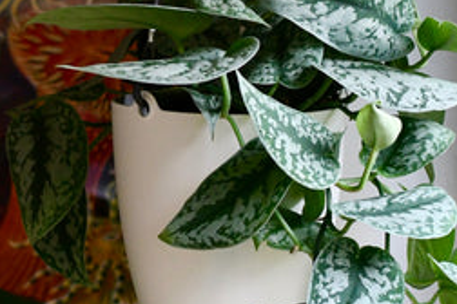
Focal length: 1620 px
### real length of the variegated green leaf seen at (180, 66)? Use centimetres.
Roughly 10.5 centimeters

